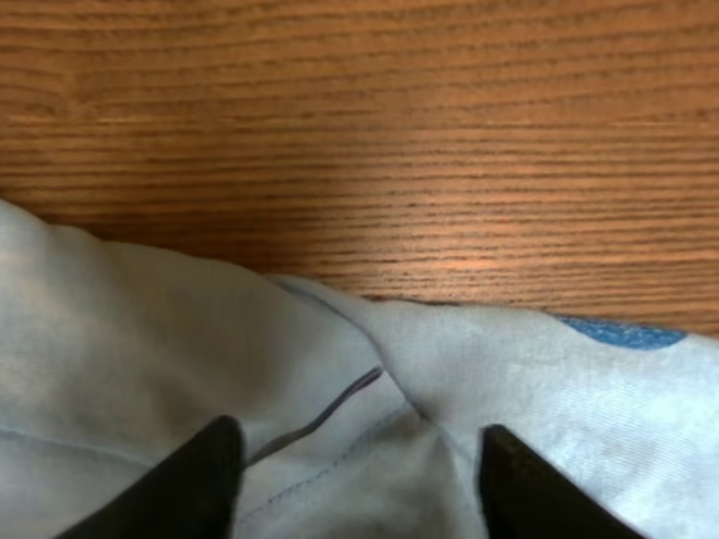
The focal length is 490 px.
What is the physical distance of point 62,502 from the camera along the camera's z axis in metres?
0.112

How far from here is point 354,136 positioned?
5.09 inches

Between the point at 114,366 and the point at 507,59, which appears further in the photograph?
the point at 507,59

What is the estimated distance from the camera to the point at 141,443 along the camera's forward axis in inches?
4.44

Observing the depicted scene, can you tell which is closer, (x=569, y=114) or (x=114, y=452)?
(x=114, y=452)

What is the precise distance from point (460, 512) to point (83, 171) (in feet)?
0.421

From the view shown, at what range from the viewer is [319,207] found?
12.8 cm

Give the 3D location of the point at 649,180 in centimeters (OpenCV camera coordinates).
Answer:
(8.1, -2.5, 13.4)

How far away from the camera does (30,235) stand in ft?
0.370

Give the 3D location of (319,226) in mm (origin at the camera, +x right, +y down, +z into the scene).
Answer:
(-10, -11, 129)

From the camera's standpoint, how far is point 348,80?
0.130 m

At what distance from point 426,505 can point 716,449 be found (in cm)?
8.1

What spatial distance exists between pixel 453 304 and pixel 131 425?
0.084m

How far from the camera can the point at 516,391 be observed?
0.401 ft

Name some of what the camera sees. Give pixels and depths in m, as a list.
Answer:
- T-shirt (33, 345): 0.111 m

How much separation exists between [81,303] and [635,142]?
149 millimetres

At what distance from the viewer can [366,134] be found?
0.426 ft
